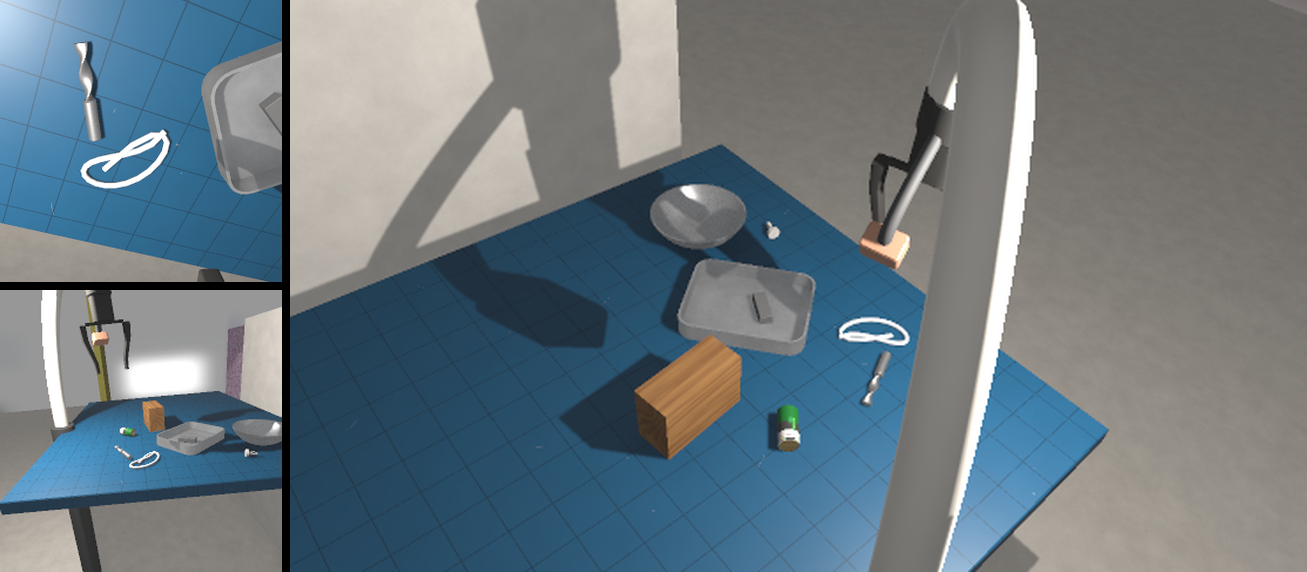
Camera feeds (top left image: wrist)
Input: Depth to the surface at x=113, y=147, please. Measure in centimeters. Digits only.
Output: 32.8
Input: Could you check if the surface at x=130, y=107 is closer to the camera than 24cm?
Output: No.
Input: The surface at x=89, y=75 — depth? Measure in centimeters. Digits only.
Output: 28.4
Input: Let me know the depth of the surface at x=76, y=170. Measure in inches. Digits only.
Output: 13.1
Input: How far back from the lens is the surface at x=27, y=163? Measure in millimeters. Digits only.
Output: 321
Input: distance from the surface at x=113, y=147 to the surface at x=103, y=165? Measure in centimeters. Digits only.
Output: 2.3
